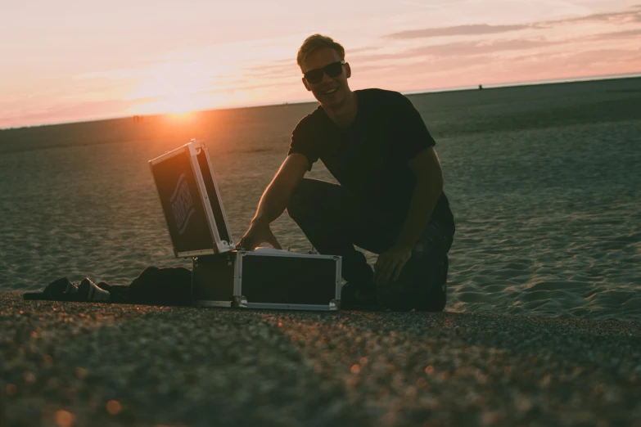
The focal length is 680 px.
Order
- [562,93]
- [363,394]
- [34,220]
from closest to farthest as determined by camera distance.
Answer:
[363,394] < [34,220] < [562,93]

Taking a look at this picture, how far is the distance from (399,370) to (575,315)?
11.3ft

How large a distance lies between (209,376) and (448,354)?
37.1 inches

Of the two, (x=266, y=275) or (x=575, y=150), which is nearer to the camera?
(x=266, y=275)

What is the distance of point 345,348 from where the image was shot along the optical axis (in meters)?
2.63

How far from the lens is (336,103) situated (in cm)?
468

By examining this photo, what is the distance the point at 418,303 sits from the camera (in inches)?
187

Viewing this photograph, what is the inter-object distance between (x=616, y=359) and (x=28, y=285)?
619 cm

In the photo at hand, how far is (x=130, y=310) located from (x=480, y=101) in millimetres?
67238

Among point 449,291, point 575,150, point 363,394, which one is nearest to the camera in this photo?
point 363,394

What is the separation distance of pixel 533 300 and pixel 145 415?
4.55 metres

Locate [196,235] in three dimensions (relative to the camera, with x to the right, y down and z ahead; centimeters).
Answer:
(-80, 14, 441)

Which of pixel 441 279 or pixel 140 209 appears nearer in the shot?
pixel 441 279

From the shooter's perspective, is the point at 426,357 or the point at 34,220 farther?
the point at 34,220

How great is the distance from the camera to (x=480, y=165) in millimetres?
16016

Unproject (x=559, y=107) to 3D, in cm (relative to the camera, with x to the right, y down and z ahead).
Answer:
(1365, -606, 3869)

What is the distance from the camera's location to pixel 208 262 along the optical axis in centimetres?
447

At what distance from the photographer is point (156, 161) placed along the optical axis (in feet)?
15.3

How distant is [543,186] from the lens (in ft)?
40.3

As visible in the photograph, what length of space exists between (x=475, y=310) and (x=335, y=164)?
1780 mm

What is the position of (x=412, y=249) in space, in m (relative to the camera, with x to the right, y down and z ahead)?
(0.61, 0.24, 4.54)

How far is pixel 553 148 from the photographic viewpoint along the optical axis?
705 inches

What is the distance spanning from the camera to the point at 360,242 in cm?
514
